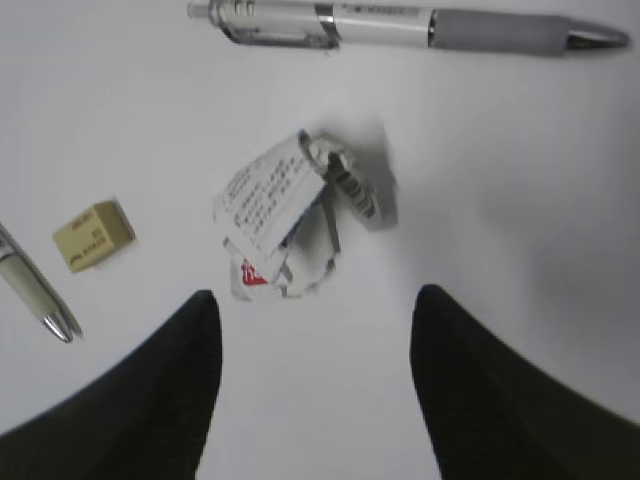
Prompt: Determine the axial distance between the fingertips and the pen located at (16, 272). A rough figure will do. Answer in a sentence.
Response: The forward offset of the pen located at (16, 272) from the gripper's fingertips along the approach axis is 12 cm.

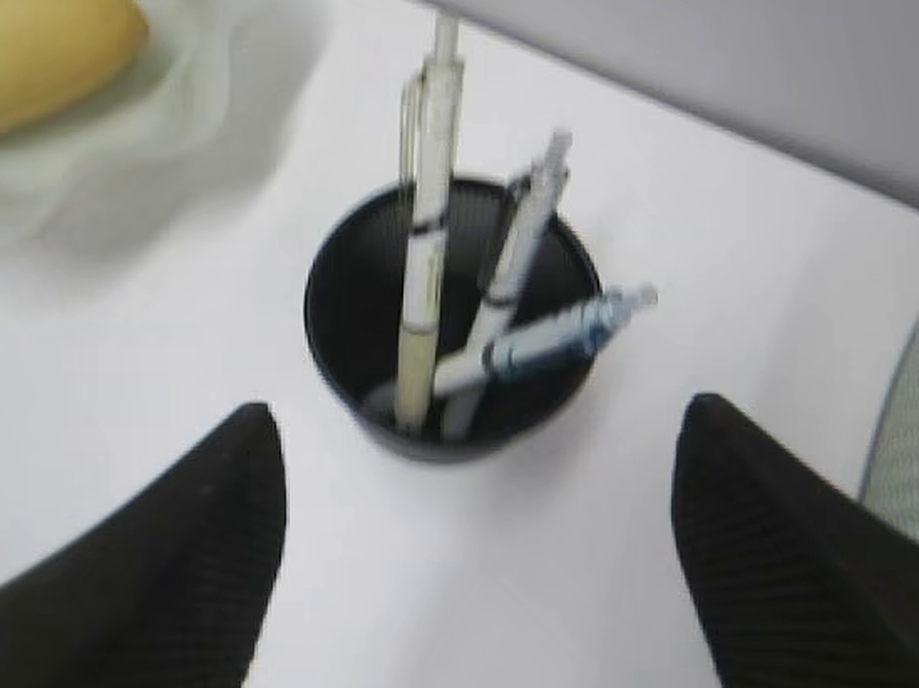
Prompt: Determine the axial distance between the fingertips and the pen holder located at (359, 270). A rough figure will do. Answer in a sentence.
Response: The forward offset of the pen holder located at (359, 270) from the gripper's fingertips along the approach axis is 13 cm.

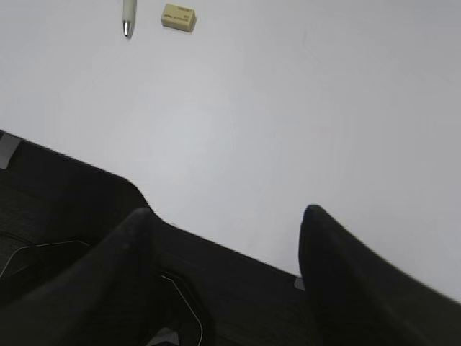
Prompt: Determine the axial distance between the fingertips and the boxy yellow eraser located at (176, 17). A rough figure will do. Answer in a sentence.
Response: The forward offset of the boxy yellow eraser located at (176, 17) from the gripper's fingertips along the approach axis is 31 cm.

